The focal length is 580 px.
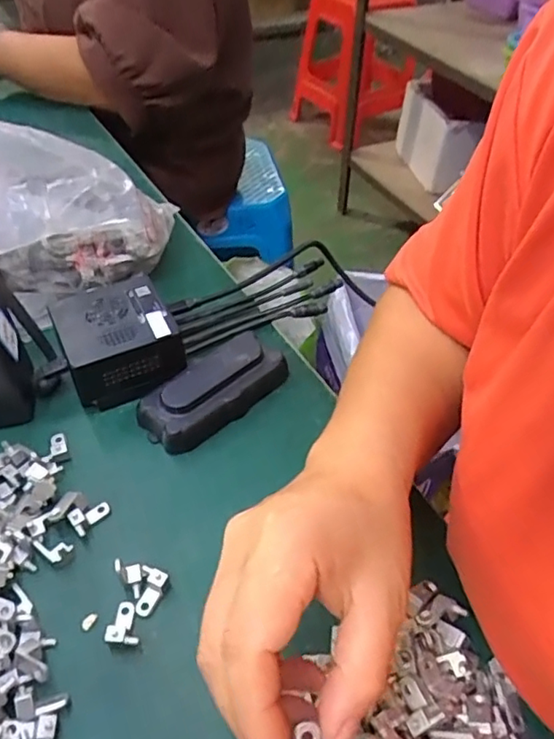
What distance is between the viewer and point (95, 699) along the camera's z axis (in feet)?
0.93

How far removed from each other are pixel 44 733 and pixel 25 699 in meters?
0.02

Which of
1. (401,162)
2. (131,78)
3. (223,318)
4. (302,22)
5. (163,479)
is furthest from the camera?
(302,22)

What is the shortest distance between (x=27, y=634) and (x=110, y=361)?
0.17m

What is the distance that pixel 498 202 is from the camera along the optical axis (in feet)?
0.82

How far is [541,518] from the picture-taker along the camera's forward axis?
22.4 centimetres

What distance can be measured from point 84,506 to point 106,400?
83 mm

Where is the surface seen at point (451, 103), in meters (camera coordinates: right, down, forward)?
(0.371, -0.565, 1.230)

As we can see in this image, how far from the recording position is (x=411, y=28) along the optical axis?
117.3 centimetres

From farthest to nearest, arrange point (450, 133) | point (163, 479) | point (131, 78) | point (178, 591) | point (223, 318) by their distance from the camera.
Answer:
point (450, 133) > point (131, 78) > point (223, 318) > point (163, 479) > point (178, 591)

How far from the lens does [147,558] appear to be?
332mm

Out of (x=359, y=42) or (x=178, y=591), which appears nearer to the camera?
(x=178, y=591)

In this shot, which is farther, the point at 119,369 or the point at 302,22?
the point at 302,22

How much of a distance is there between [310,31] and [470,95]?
0.63 m

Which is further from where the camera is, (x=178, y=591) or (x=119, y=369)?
(x=119, y=369)

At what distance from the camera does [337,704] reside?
0.20 metres

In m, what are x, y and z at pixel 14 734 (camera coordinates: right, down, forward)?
(-0.121, 0.169, 0.267)

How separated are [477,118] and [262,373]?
1.07 meters

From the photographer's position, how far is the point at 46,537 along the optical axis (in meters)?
0.34

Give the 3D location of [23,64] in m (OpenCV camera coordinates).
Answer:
(-0.295, -0.355, 0.674)

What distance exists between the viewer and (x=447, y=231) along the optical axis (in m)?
0.30

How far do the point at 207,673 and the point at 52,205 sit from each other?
0.33 meters

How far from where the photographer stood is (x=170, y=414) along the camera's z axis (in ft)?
1.25
